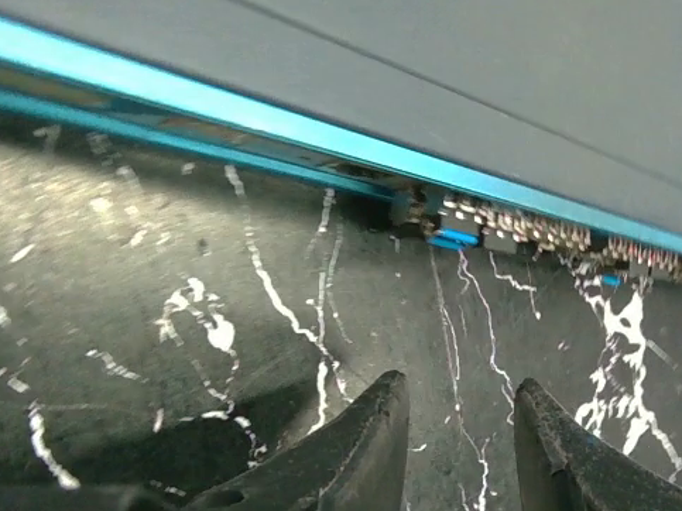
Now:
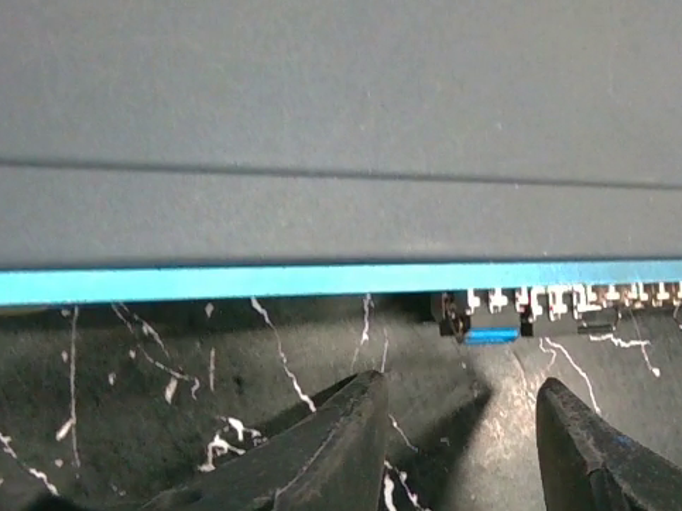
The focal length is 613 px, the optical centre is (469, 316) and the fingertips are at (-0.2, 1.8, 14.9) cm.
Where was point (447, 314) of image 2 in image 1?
[412, 218]
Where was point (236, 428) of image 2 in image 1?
[195, 289]
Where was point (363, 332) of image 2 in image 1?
[320, 224]
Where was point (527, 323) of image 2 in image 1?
[482, 234]
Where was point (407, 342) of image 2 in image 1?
[356, 242]
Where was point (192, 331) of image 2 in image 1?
[166, 183]
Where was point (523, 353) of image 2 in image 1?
[445, 275]
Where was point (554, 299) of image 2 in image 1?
[503, 220]
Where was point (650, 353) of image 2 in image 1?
[535, 298]
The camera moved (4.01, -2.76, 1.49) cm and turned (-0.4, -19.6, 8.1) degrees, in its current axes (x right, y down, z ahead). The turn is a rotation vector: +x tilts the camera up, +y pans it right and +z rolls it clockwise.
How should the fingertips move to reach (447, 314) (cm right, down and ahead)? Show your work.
In image 1: (412, 218)
Lens distortion: small
With the camera's turn undone = (412, 218) rotated by (0.4, 19.6, -8.1) degrees = (610, 205)
Disparity in x = 610 - 447 = 163 px
Pixels from centre = 610 - 469 = 141 px
Depth = (focal length * move right - pixels from centre * move ahead) / disparity = (613 * 4.01 - 141 * 1.49) / 163 = (2458.13 - 210.09) / 163 = 2248.04 / 163 = 13.8 cm
Right of the camera = (x - centre x) * depth / focal length = (447 - 469) * 13.8 / 613 = -0.5 cm
Down from the camera = (y - centre y) * depth / focal length = (314 - 316) * 13.8 / 613 = 0.0 cm
From the fingertips = (right, down, depth) - fingertips = (-0.5, 0.0, 13.8) - (-0.2, 1.8, 14.9) = (-0.3, -1.8, -1.1) cm
Between the fingers? no
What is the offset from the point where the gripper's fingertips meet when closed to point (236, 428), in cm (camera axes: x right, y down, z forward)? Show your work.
In image 1: (195, 289)
Lens distortion: small
With the camera's turn undone = (195, 289) rotated by (0.4, 19.6, -8.1) degrees = (419, 309)
Disparity in x = 419 - 236 = 183 px
Pixels from centre = 419 - 469 = -50 px
Depth = (focal length * move right - pixels from centre * move ahead) / disparity = (613 * 4.01 - (-50) * 1.49) / 183 = (2458.13 - (-74.5)) / 183 = 2532.63 / 183 = 13.8 cm
Right of the camera = (x - centre x) * depth / focal length = (236 - 469) * 13.8 / 613 = -5.2 cm
Down from the camera = (y - centre y) * depth / focal length = (428 - 316) * 13.8 / 613 = 2.5 cm
From the fingertips = (right, down, depth) - fingertips = (-5.2, 2.5, 13.8) - (-0.2, 1.8, 14.9) = (-5.0, 0.7, -1.1) cm
Between the fingers? no
